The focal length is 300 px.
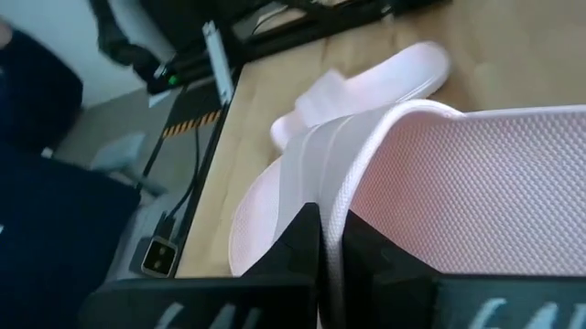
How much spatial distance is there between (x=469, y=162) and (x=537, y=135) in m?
0.028

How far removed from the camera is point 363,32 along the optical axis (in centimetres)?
52.5

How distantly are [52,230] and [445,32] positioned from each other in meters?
0.841

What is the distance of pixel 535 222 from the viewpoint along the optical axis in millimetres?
129

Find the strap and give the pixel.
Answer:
[293, 174]

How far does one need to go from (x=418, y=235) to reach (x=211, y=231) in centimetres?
33.7

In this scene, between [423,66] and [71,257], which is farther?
[71,257]

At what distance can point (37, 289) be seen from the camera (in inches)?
22.86

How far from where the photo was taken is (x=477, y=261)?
135mm

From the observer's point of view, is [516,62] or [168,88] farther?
[168,88]

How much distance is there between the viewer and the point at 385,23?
0.511 metres

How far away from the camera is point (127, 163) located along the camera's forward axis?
2.698 ft

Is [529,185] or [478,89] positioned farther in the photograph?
[478,89]

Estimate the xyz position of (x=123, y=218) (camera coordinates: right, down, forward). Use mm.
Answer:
(-467, 142, 783)

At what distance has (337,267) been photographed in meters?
0.082

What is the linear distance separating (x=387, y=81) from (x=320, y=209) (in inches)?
13.50

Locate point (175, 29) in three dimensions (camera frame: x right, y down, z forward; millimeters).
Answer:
(-281, -309, 670)

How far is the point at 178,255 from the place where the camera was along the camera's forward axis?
1.350ft
